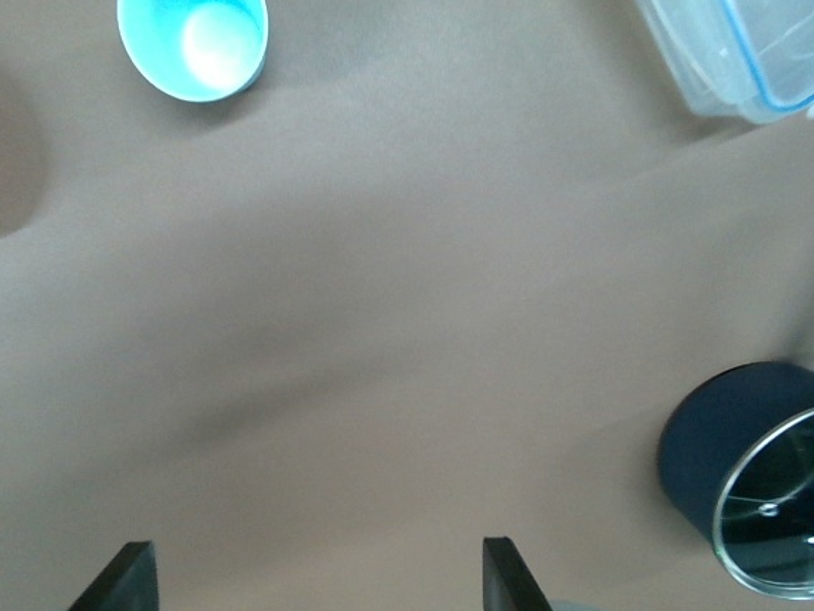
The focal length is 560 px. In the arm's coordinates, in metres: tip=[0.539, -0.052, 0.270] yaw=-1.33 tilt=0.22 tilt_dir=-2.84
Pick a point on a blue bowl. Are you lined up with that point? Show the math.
Blue bowl: pixel (198, 48)
Spot straight below the gripper: (335, 306)
Error right in the image ~ -0.084 m
Error up in the image ~ 0.175 m
Image right, in the arm's axes = (cos(yaw), sin(yaw)) = (cos(-1.33), sin(-1.33)) = (0.238, -0.971)
Image up, in the arm's axes = (-sin(yaw), cos(yaw)) = (0.971, 0.238)
Move = error right * image right + error up * image up = -0.084 * (0.238, -0.971) + 0.175 * (0.971, 0.238) = (0.150, 0.123) m
New position = tip + move = (0.539, -0.052) + (0.150, 0.123) = (0.689, 0.071) m
Distance to move = sqrt(0.150**2 + 0.123**2) = 0.194 m
Lined up (within 0.02 m)? 0.194 >= 0.02, so no
